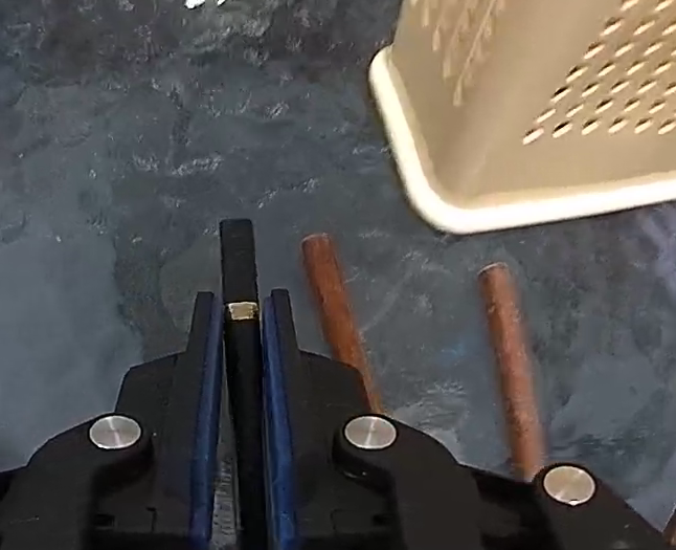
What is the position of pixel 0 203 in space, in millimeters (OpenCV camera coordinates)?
(-84, -15, 145)

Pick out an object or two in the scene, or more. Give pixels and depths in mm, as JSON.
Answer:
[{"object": "black chopstick", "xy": [238, 267], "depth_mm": 133}]

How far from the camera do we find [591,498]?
73mm

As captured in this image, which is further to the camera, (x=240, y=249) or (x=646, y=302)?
(x=646, y=302)

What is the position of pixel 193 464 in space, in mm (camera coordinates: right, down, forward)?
(-18, 25, 80)

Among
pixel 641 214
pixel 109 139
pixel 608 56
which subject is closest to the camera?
pixel 608 56

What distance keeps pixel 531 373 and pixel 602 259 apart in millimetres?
44

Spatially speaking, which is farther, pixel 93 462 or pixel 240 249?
pixel 240 249

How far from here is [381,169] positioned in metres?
0.17

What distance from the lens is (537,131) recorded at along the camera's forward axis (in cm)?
13.8

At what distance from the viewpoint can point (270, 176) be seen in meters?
0.17

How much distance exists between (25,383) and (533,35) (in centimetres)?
12.7

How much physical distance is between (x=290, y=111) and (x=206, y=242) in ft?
0.16

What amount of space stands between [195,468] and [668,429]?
0.443 feet

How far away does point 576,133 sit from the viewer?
14.2cm

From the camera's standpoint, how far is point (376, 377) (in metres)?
0.15

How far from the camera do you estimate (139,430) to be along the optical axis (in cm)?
8.2

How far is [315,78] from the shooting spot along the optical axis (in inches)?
7.18
